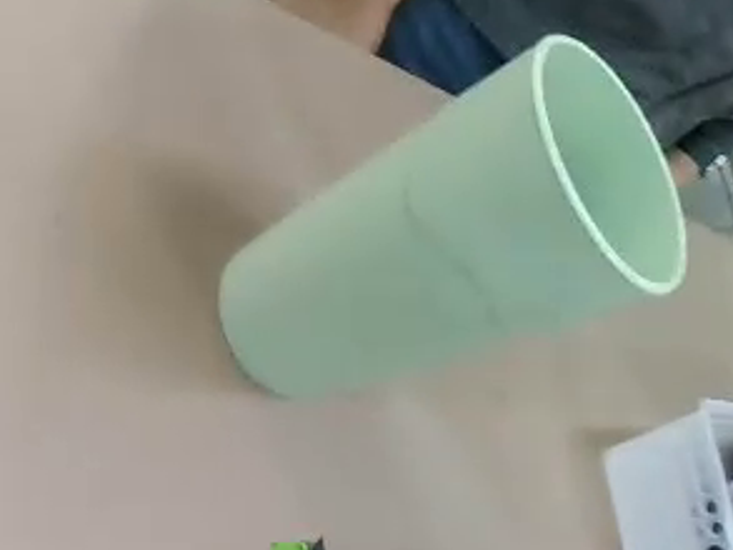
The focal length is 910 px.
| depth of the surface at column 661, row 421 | 23.3 inches |
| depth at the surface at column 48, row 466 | 10.9 inches |
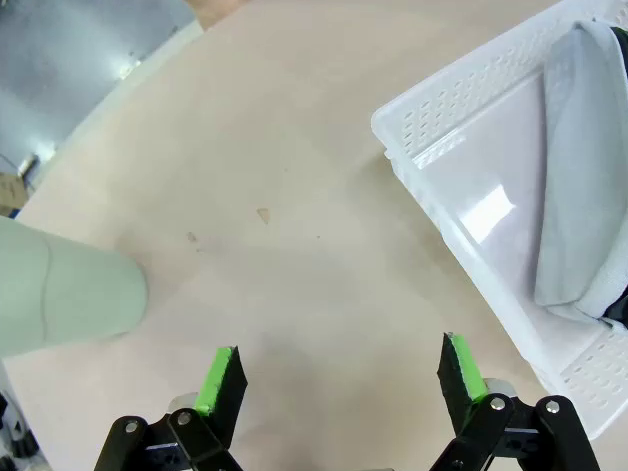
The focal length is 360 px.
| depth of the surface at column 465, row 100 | 8.2 inches |
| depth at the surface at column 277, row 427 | 9.3 inches |
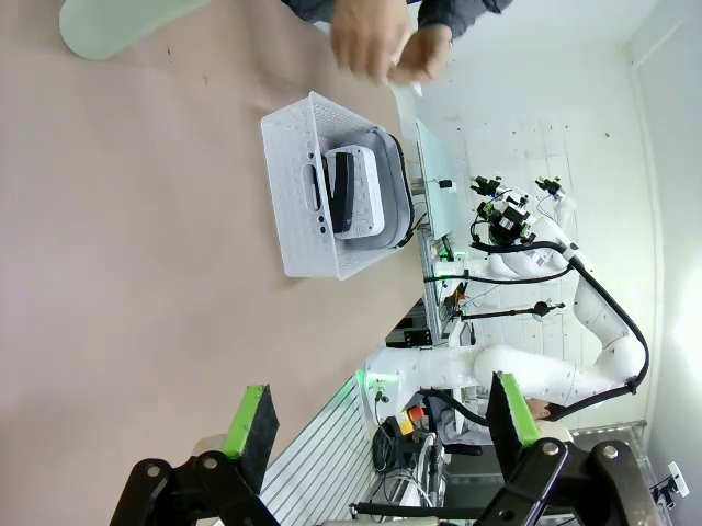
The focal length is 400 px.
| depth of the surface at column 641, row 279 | 115.5 inches |
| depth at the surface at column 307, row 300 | 20.3 inches |
